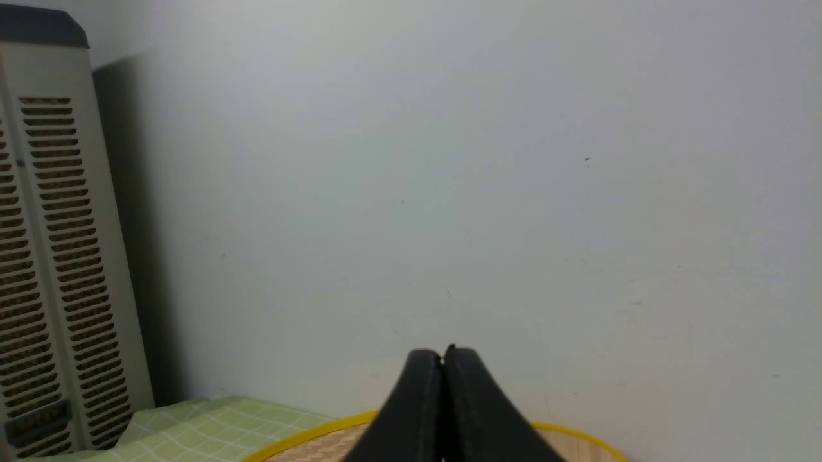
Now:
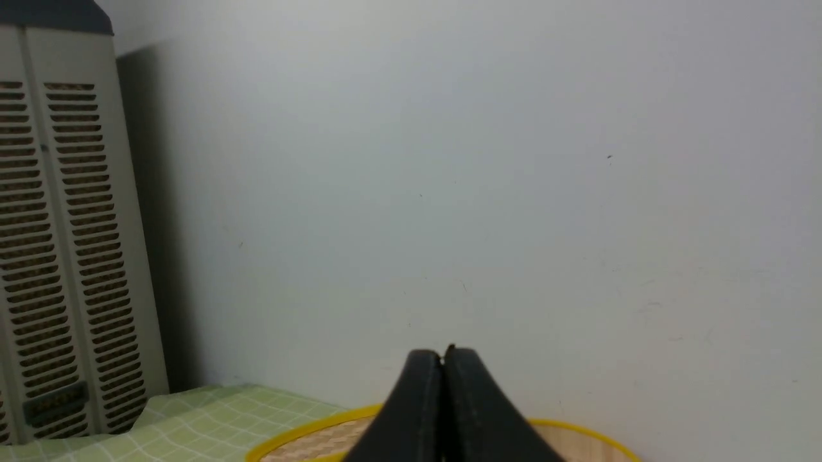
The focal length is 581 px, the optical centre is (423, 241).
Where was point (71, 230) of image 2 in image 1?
[50, 245]
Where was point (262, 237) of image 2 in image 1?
[245, 247]
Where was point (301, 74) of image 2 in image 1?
[279, 83]
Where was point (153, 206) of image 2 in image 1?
[134, 219]
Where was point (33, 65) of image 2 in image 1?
[6, 80]
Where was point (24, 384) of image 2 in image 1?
[5, 403]
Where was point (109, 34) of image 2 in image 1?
[84, 47]
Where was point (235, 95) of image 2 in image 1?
[213, 106]
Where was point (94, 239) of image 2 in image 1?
[74, 254]
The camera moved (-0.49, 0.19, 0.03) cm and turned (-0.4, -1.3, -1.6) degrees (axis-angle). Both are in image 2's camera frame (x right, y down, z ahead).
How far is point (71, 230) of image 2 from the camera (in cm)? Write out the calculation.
In image 1: (50, 245)
Lens distortion: small
Without the rotation = (50, 245) rotated by (0.4, 1.3, 1.6) degrees = (68, 231)
Parallax in x = 68 − 71 = -3 px, too small to triangulate
Estimated depth ≈ 102.3 cm
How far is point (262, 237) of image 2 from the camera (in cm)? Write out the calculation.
In image 1: (245, 247)
Lens distortion: small
Without the rotation = (245, 247) rotated by (0.4, 1.3, 1.6) degrees = (259, 238)
Parallax in x = 259 − 262 = -3 px, too small to triangulate
Estimated depth ≈ 105.0 cm
